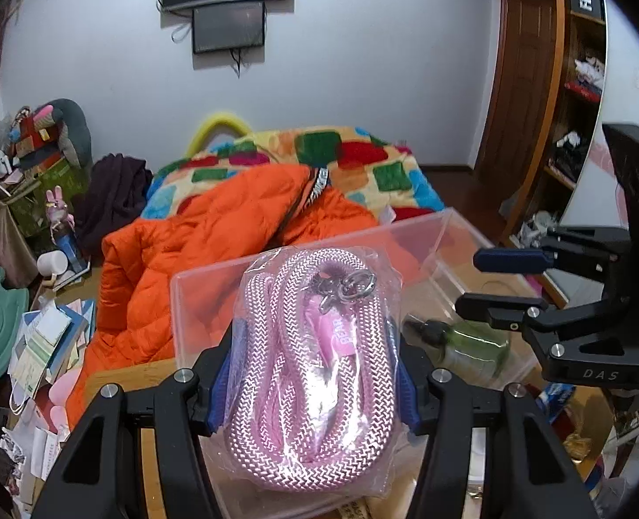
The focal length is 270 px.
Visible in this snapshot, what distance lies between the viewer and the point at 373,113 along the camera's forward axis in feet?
5.429

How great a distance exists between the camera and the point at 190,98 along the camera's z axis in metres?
1.220

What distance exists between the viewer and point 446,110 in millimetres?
1765

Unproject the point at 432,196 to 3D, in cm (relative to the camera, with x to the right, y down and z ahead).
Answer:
(31.3, -17.3, 68.5)

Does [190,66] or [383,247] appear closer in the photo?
[383,247]

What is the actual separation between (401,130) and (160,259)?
78.00 inches

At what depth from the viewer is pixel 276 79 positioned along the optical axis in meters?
1.322

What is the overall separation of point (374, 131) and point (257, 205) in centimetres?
175.7

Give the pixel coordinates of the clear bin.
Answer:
[440,251]

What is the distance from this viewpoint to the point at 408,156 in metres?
0.722

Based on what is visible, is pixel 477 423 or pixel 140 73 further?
pixel 140 73

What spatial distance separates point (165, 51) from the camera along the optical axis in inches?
38.02

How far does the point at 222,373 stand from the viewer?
0.079 metres

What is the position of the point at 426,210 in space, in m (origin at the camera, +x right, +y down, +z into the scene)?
(0.278, -0.126, 0.650)

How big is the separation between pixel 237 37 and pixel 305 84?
529mm

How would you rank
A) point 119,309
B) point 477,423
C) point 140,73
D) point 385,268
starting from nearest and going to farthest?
point 477,423
point 385,268
point 119,309
point 140,73

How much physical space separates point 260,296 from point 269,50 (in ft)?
5.359

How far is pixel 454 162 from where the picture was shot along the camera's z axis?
2180 millimetres
